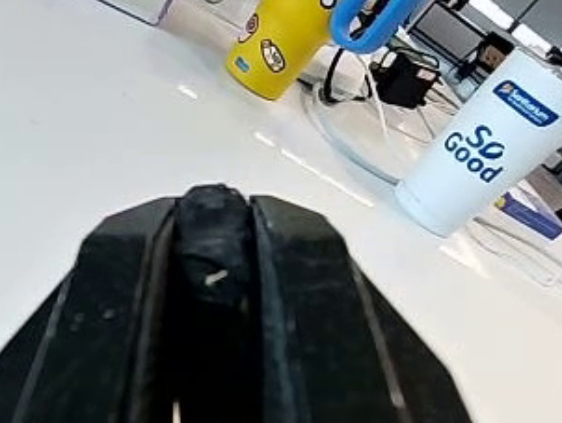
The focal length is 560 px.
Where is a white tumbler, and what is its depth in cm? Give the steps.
Pixel: (529, 107)
Endpoints: (458, 113), (522, 177)
Apparent span = √((522 − 458)² + (177 − 113)²) = 91 px
Actual span ≈ 7.7 cm
Distance from the camera = focal length × actual span / apparent span = 560 × 7.7 / 91 = 47.4 cm
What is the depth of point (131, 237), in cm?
7.8
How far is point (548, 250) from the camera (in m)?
0.71
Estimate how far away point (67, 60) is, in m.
0.37
